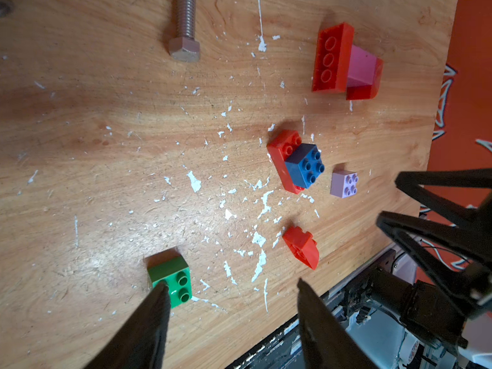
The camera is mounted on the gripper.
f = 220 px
After rotating this photo by 180 degrees, is the blue brick @ (303, 163) to the left or right of the grey bolt @ (184, 47)? Answer: left
Making a two-panel strip of the grey bolt @ (184, 47) and the blue brick @ (303, 163) arranged as they are in the photo, which panel goes on the right, the blue brick @ (303, 163) or the grey bolt @ (184, 47)? Answer: the blue brick
To keep a napkin apart from the green brick @ (172, 271), which side of the photo, right or left, should it be placed on? Answer: right
After a horizontal flip of the picture, would the lilac brick @ (344, 179) sit further to the left or right than the green brick @ (172, 271)? Answer: left
If a second camera were placed far out along the first camera's view direction, facing back at it, which object would it see as more distant, the blue brick @ (303, 163) or the grey bolt @ (184, 47)? Answer: the grey bolt
